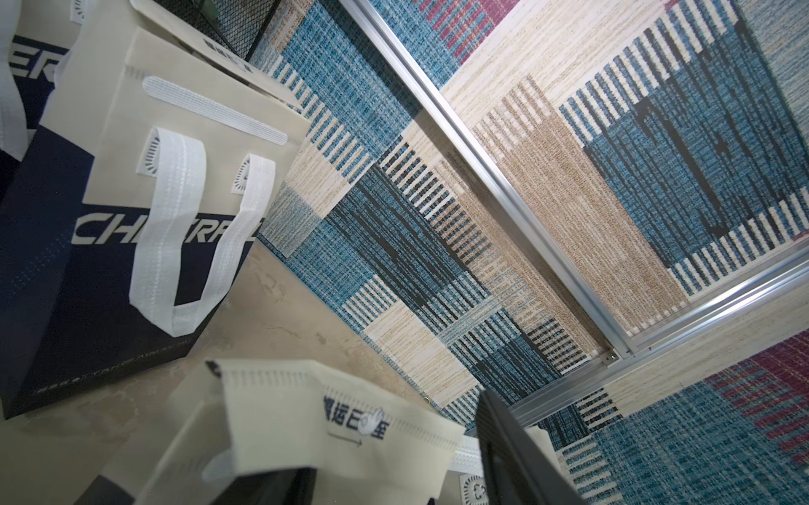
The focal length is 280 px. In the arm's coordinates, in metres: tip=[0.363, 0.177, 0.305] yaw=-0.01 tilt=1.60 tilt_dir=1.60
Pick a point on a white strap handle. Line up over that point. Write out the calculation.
White strap handle: at (178, 156)
Going straight down, the gripper lands at: (401, 411)
Offset right in the image ~ -0.137 m
Offset up in the image ~ 0.101 m
Image right, in the arm's axes = (cos(yaw), sin(yaw)) = (cos(-0.01), sin(-0.01)) = (1.000, -0.010)
Image up, in the arm's axes = (-sin(yaw), cos(yaw)) = (0.010, 1.000)
Move = offset right * image right + offset up * image up = -0.137 * (1.000, -0.010) + 0.101 * (0.010, 1.000) = (-0.136, 0.102) m
Goal = tip + move = (0.363, 0.177) + (-0.136, 0.102) = (0.227, 0.279) m
Length of the move = sqrt((-0.136)**2 + 0.102**2) = 0.170 m
Already lined up (within 0.02 m)? 0.170 >= 0.02, so no
